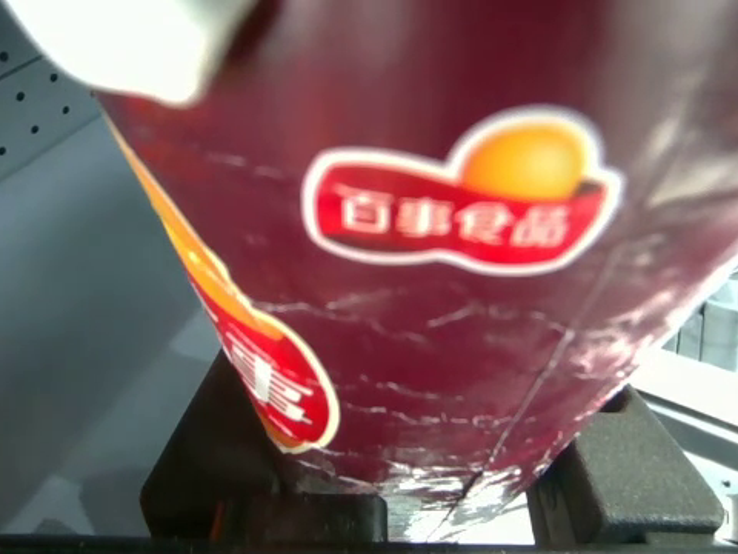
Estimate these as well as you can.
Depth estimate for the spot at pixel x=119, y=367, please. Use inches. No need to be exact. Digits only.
9
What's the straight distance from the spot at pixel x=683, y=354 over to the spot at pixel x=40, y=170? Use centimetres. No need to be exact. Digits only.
54
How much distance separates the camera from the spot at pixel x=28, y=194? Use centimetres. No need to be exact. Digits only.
29
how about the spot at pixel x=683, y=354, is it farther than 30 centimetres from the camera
yes
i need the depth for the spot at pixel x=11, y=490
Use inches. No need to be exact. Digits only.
7
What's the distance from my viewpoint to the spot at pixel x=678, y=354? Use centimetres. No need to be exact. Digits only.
47
